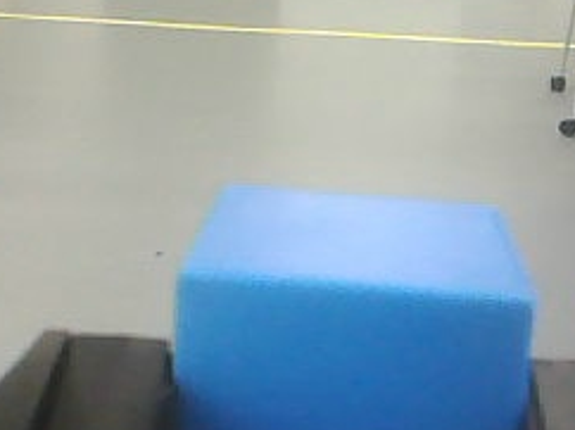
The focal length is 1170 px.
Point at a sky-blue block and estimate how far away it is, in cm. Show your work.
Position in the image: (355, 329)
Endpoints: (179, 386), (520, 413)
Size in the image = √((520 − 179)² + (413 − 386)²) = 342 px
Actual size ≈ 3.1 cm
Distance = focal length × actual size ÷ size in the image = 1170 × 3.1 ÷ 342 = 10.6 cm
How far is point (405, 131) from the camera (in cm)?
341.7
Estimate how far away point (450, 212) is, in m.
0.126
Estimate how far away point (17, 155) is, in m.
3.028
